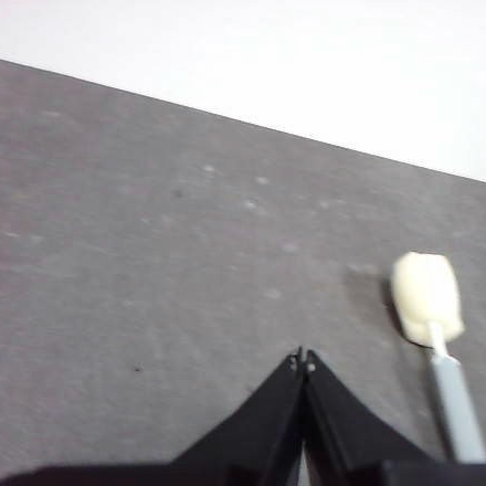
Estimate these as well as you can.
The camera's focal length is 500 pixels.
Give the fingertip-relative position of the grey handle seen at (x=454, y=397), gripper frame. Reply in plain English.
That's 109mm right, 142mm down and 189mm forward.

